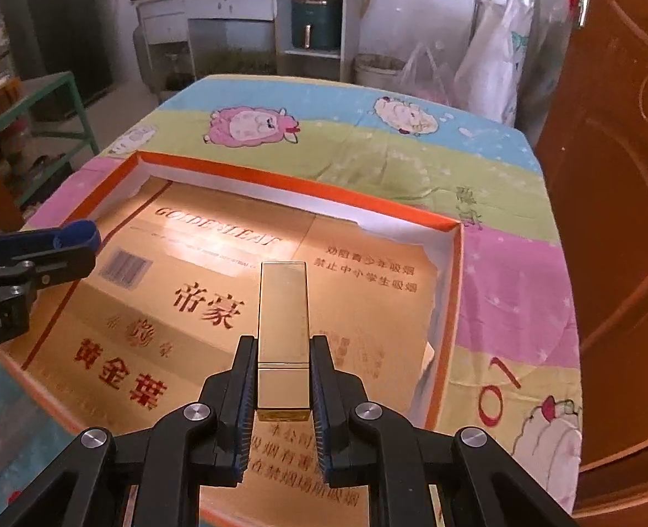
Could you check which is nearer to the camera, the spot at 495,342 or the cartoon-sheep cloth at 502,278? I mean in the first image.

The spot at 495,342

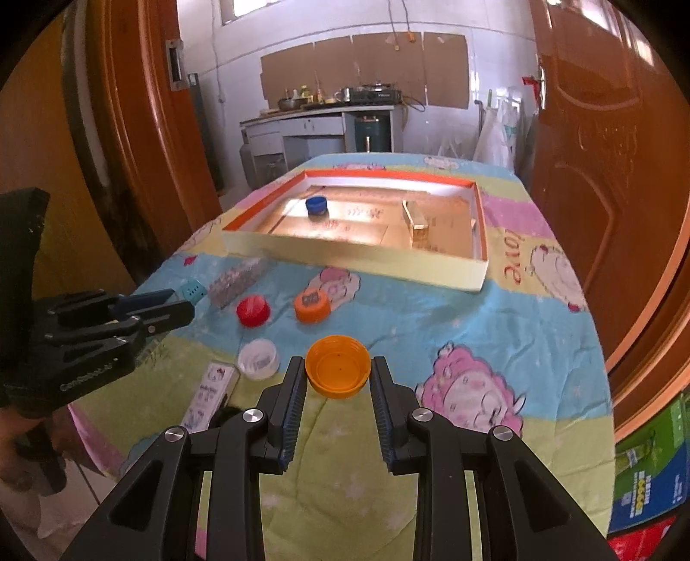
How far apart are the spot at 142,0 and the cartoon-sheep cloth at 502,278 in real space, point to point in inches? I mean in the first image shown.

Around 80.2 inches

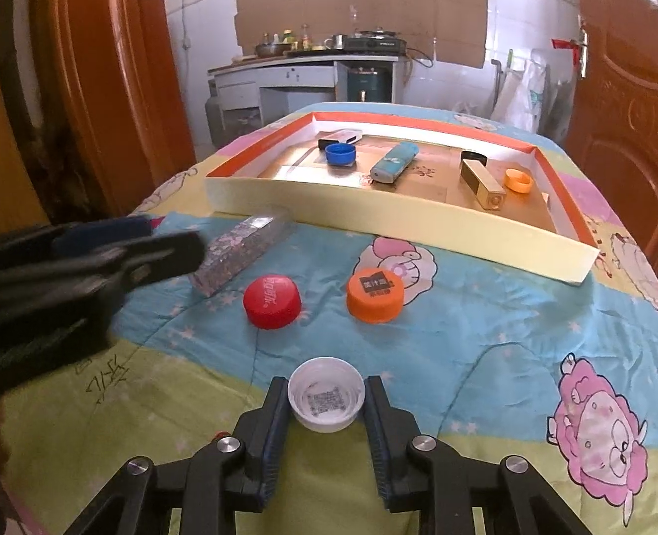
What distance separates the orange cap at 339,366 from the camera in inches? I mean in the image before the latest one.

Around 4.6 inches

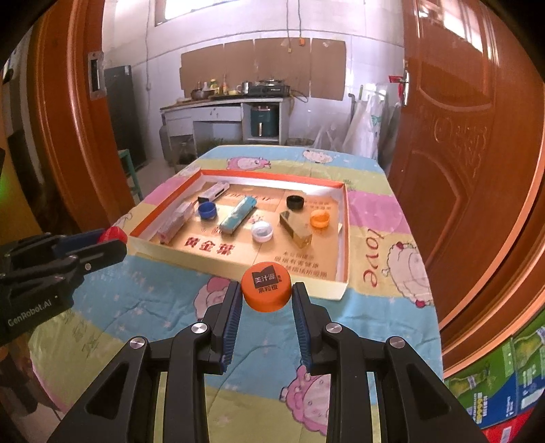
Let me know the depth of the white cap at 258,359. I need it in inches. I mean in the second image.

Around 7.3 inches

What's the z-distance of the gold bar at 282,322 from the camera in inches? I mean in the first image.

Around 4.7 inches

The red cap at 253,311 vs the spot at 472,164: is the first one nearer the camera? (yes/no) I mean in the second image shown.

Yes

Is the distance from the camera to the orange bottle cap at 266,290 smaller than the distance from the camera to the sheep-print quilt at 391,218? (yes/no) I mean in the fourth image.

Yes

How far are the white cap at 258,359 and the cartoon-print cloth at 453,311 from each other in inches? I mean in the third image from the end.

Around 6.3 inches

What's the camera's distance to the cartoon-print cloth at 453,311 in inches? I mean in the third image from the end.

Around 8.1 inches

